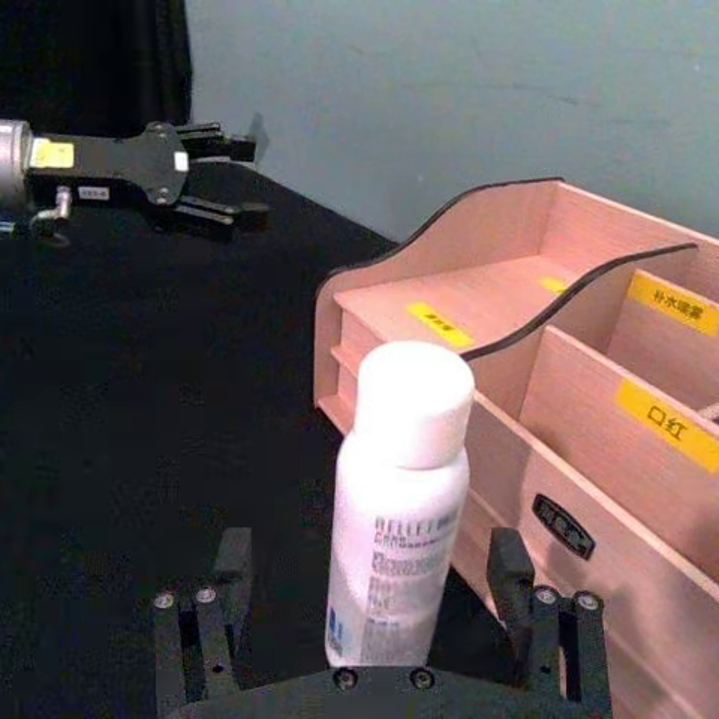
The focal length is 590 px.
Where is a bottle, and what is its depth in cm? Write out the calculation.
Location: (408, 547)
Edge pixels: (335, 501), (462, 510)
Apparent span = √((462 − 335)² + (510 − 501)²) = 127 px
Real span ≈ 4.1 cm
Depth = focal length × real span ÷ apparent span = 590 × 4.1 ÷ 127 = 19.0 cm
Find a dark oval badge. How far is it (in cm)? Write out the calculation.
Location: (565, 525)
Edge pixels: (534, 497), (590, 553)
Apparent span = √((590 − 534)² + (553 − 497)²) = 79 px
Real span ≈ 2.9 cm
Depth = focal length × real span ÷ apparent span = 590 × 2.9 ÷ 79 = 21.7 cm
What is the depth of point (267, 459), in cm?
35.2
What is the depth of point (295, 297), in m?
0.534
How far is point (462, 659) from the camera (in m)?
0.254
